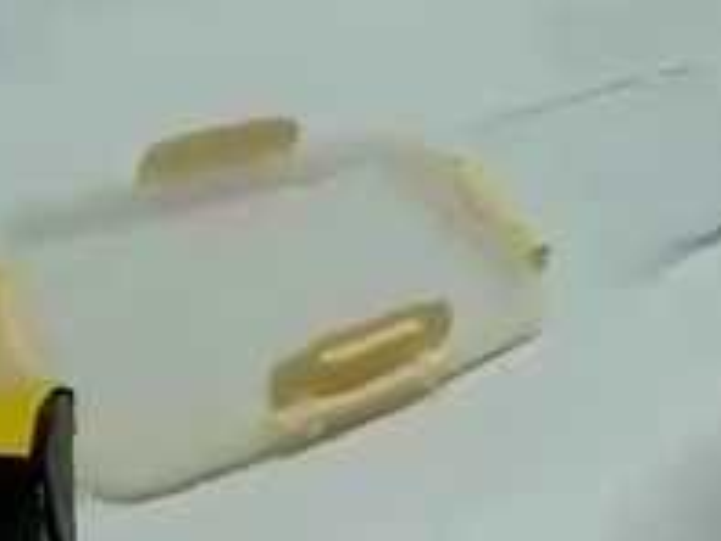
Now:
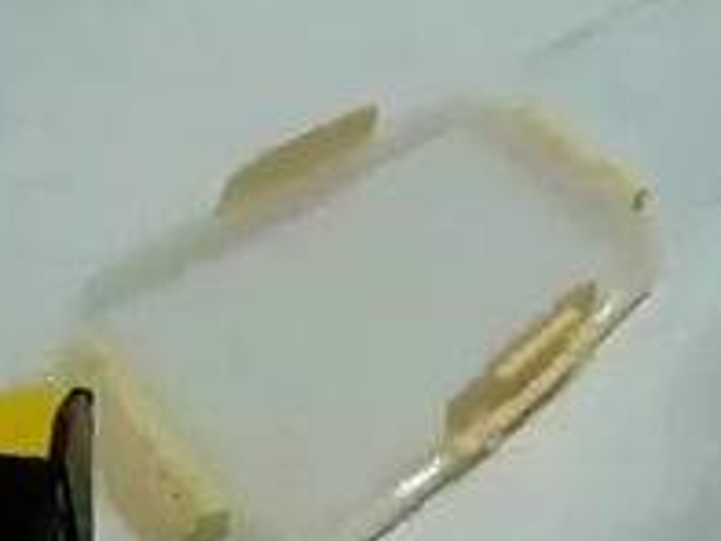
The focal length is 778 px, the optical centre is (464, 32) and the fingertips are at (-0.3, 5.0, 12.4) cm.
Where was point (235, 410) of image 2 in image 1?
[102, 347]
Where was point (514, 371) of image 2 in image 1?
[341, 361]
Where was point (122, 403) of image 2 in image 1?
[3, 317]
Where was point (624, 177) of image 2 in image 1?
[528, 234]
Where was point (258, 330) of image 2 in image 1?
[142, 289]
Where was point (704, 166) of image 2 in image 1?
[617, 243]
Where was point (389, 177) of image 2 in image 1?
[305, 193]
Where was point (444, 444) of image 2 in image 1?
[269, 415]
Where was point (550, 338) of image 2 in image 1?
[387, 341]
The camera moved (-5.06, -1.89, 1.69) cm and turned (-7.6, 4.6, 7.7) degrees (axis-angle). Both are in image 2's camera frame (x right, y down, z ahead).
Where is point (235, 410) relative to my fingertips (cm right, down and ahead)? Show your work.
In image 1: (102, 347)
Lens distortion: too large to triangulate
Depth by eye ~ 18.4 cm
Right of the camera ~ -6.1 cm
Down from the camera ~ 10.1 cm
From the fingertips = (right, down, depth) - fingertips = (-6.1, 10.1, 18.4) - (-0.3, 5.0, 12.4) = (-5.8, 5.1, 6.0) cm
Between the fingers? no
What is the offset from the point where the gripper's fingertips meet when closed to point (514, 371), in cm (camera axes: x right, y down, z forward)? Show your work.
In image 1: (341, 361)
Lens distortion: large, but it has little effect on this depth
With the camera's turn undone = (341, 361) rotated by (7.6, -4.6, -7.7) degrees = (321, 266)
Disparity in x = 321 - 514 = -193 px
Pixels from centre = 321 - 464 = -143 px
Depth = (focal length * move right - pixels from centre * move ahead) / disparity = (778 * (-5.06) - (-143) * 1.69) / (-193) = (-3936.68 - (-241.67)) / (-193) = -3695.01 / (-193) = 19.1 cm
Right of the camera ~ 1.3 cm
Down from the camera ~ 9.0 cm
From the fingertips = (right, down, depth) - fingertips = (1.3, 9.0, 19.1) - (-0.3, 5.0, 12.4) = (1.6, 4.0, 6.7) cm
Between the fingers? no
